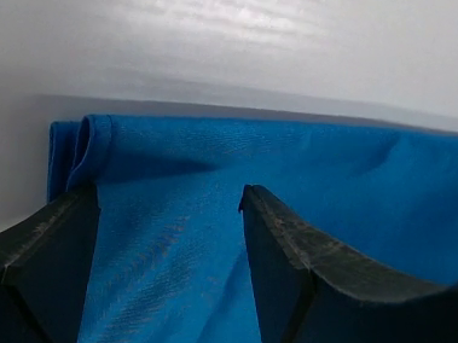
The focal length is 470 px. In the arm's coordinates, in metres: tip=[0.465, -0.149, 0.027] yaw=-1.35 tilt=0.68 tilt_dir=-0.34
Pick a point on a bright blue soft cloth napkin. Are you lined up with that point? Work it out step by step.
Bright blue soft cloth napkin: at (440, 207)
Spot straight below the gripper: (157, 180)
Error right in the picture ≈ 0.142 m
Error up in the picture ≈ -0.039 m
Picture right, in the arm's axes = (cos(yaw), sin(yaw)) = (cos(-1.35), sin(-1.35)) = (0.219, -0.976)
Picture up, in the arm's axes = (-sin(yaw), cos(yaw)) = (0.976, 0.219)
Move = error right × picture right + error up × picture up = 0.142 × (0.219, -0.976) + (-0.039) × (0.976, 0.219) = (-0.007, -0.147) m
Target = tip + move = (0.465, -0.149) + (-0.007, -0.147) = (0.458, -0.296) m
Length of the move = √((-0.007)² + (-0.147)²) = 0.147 m
Lined up (within 0.02 m)? 0.147 ≥ 0.02, so no
